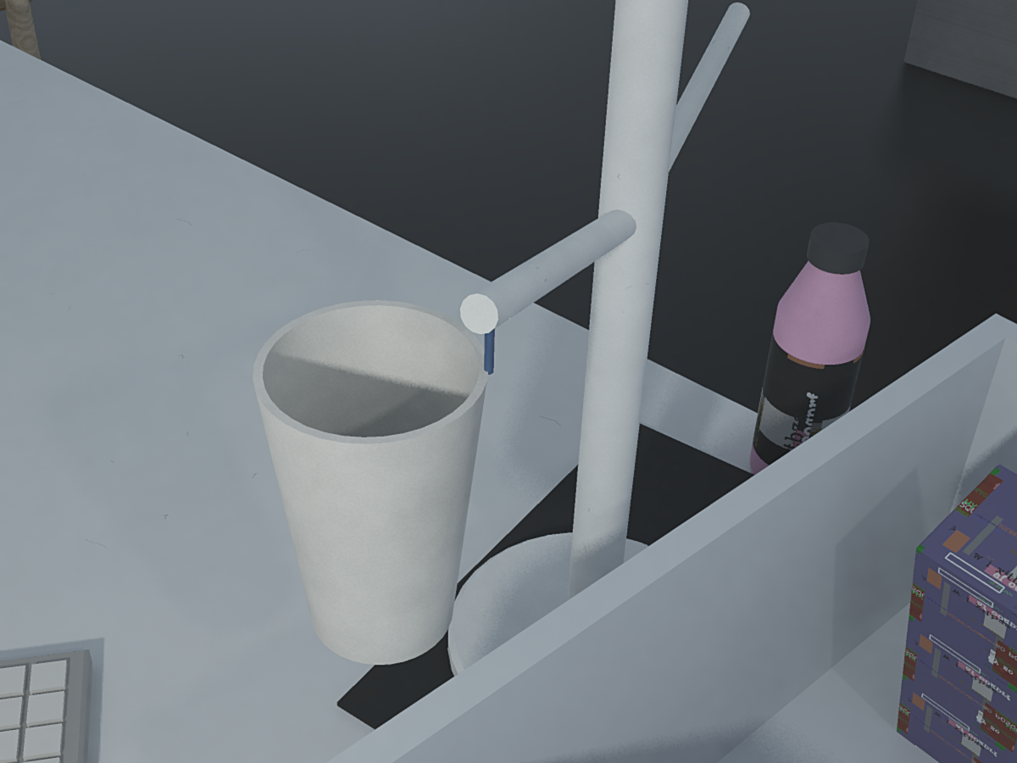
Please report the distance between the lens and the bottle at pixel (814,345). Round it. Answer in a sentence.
The z-distance from the camera to the bottle at pixel (814,345) is 71 cm.
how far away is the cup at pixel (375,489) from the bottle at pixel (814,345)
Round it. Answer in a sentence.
Measured point to point, the bottle at pixel (814,345) and the cup at pixel (375,489) are 37 cm apart.
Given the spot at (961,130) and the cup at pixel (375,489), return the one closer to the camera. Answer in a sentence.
Out of the spot at (961,130) and the cup at pixel (375,489), closest to the camera is the cup at pixel (375,489).
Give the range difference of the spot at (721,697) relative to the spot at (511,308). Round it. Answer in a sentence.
Measured from the camera, the spot at (721,697) sits behind the spot at (511,308) by 18 cm.
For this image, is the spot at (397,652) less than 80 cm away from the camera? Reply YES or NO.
YES
